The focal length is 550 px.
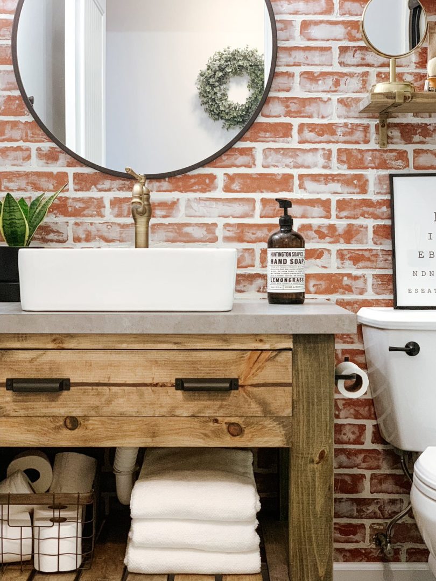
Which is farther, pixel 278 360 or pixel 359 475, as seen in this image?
pixel 359 475

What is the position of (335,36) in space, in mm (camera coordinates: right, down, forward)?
(340, -739, 1596)

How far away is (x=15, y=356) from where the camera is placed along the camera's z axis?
1150mm

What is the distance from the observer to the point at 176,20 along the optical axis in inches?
62.4

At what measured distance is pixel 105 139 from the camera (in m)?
1.60

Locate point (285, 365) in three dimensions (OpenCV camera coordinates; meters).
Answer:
(0.14, 0.16, 1.15)

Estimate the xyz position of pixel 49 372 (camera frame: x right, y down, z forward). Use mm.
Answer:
(-352, 171, 1150)

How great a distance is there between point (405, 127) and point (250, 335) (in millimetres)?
884

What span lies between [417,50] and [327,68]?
271 mm

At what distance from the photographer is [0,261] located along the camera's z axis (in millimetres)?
1406

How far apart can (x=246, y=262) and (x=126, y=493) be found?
724 millimetres

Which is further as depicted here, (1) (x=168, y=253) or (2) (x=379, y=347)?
(2) (x=379, y=347)

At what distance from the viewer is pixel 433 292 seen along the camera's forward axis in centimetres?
161

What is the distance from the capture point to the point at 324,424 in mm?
1147

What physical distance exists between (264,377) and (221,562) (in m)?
0.42

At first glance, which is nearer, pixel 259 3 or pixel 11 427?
pixel 11 427

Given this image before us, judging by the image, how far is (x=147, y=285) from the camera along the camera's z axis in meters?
1.19

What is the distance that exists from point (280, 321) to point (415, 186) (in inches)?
29.7

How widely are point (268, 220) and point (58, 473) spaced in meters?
0.90

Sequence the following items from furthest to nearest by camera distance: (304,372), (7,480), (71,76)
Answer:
(71,76), (7,480), (304,372)

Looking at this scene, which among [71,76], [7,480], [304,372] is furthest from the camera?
[71,76]

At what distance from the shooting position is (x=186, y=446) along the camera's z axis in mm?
1141

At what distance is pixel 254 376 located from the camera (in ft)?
3.76
